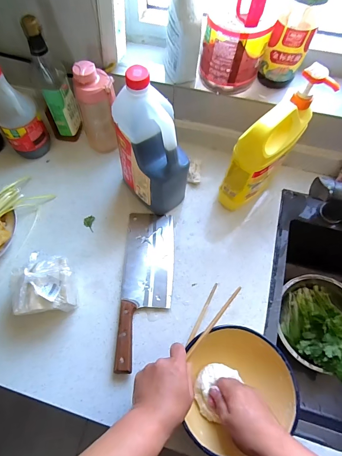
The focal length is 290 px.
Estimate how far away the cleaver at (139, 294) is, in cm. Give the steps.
Edge pixels: (146, 213), (131, 373)
Actual size ≈ 29.7 cm
Size in pixels = √((146 − 131)² + (373 − 213)²) = 161 px
Distance from the camera = focal length × actual size ÷ size in pixels = 290 × 29.7 ÷ 161 = 53.5 cm
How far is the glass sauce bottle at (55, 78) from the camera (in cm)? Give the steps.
Edge pixels: (23, 15), (76, 140)
Actual size ≈ 27.5 cm
Size in pixels = √((76 − 23)² + (140 − 15)²) = 136 px
Distance from the camera = focal length × actual size ÷ size in pixels = 290 × 27.5 ÷ 136 = 58.6 cm
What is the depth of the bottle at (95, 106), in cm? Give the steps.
Edge pixels: (89, 61), (102, 153)
Actual size ≈ 18.7 cm
Size in pixels = √((102 − 89)² + (153 − 61)²) = 93 px
Distance from the camera = focal length × actual size ÷ size in pixels = 290 × 18.7 ÷ 93 = 58.3 cm
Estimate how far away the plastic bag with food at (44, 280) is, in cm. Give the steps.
Edge pixels: (10, 285), (75, 285)
Actual size ≈ 11.1 cm
Size in pixels = 75 − 10 = 65 px
Distance from the camera = focal length × actual size ÷ size in pixels = 290 × 11.1 ÷ 65 = 49.5 cm
